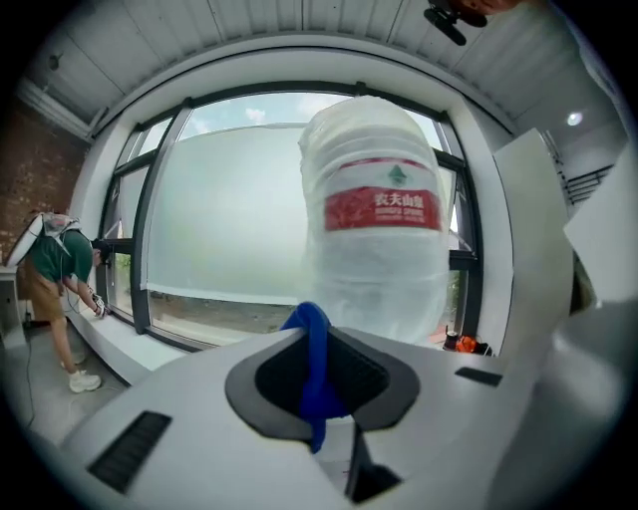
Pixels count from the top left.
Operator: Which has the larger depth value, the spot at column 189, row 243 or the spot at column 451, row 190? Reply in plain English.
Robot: It would be the spot at column 451, row 190.
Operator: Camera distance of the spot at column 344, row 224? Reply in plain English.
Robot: Its depth is about 18.8 centimeters.
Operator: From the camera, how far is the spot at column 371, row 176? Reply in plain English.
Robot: I'd estimate 17.4 centimeters.
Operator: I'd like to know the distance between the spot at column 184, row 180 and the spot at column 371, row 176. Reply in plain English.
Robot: 134.0 centimeters or so.
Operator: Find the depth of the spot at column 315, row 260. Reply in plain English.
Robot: Roughly 21.6 centimeters from the viewpoint.
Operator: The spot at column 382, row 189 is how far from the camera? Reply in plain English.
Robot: Close to 17.0 centimeters.
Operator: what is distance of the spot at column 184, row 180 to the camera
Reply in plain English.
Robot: About 84.0 centimeters.
